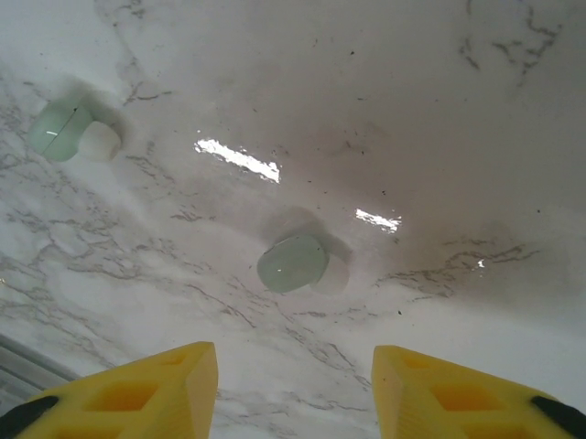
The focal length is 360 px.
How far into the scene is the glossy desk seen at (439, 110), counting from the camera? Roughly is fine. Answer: 8cm
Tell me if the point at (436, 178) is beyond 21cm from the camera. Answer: no
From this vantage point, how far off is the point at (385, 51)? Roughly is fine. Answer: 8cm
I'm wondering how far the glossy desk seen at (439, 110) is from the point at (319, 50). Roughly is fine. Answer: 3cm
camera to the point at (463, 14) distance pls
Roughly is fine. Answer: 7cm
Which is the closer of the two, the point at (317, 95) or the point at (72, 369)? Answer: the point at (317, 95)
